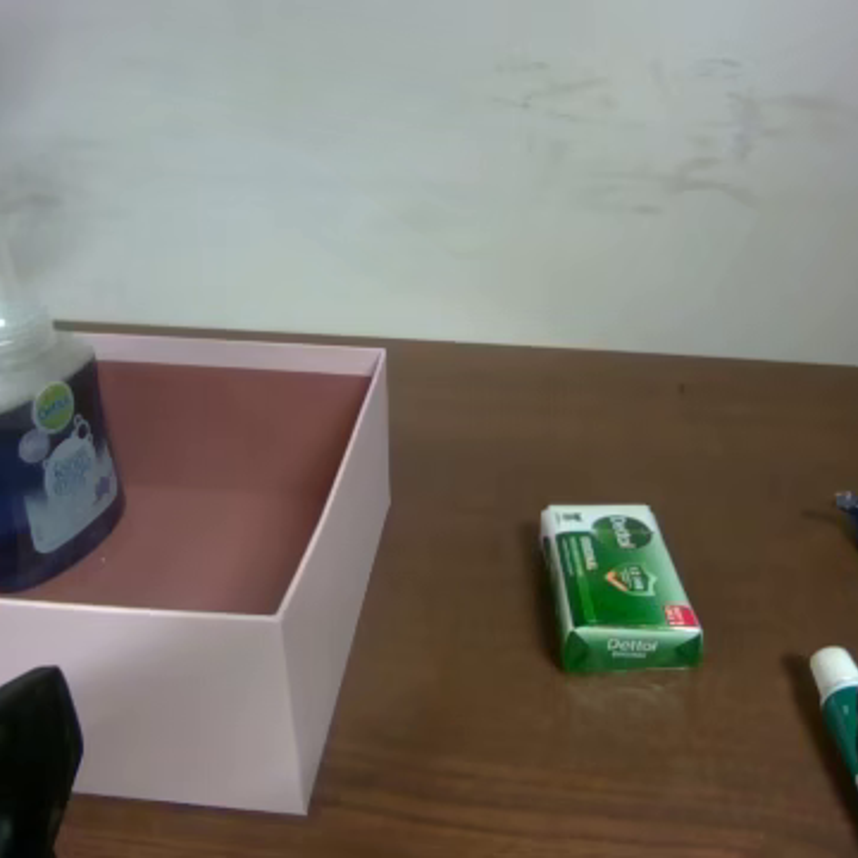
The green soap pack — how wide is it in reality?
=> 53mm
